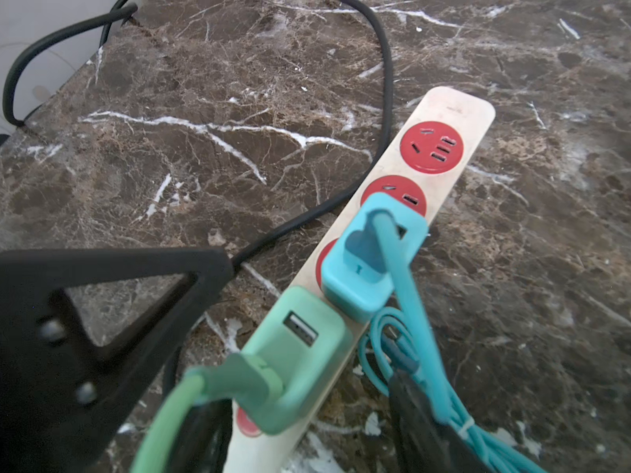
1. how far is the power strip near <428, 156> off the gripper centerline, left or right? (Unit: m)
From here, 0.070 m to the right.
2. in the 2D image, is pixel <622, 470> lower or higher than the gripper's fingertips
Pixel <622, 470> is lower in the 2D image.
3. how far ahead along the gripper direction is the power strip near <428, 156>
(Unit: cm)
About 10.1 cm.
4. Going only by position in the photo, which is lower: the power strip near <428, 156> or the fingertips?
In the photo, the fingertips appear lower than the power strip near <428, 156>.
